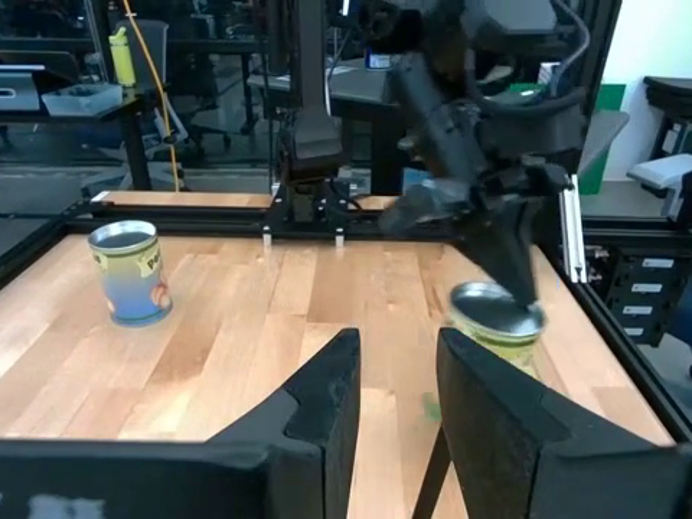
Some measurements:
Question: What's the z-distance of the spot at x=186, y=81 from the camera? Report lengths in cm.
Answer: Around 343.2cm

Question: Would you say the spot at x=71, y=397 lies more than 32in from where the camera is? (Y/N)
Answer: N

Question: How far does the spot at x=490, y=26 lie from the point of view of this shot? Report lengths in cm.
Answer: Around 28.8cm

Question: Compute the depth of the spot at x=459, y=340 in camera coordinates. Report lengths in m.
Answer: Around 0.099m

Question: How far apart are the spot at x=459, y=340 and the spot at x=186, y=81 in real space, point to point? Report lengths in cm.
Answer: Around 377.7cm

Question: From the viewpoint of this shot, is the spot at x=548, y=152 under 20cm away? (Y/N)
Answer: N

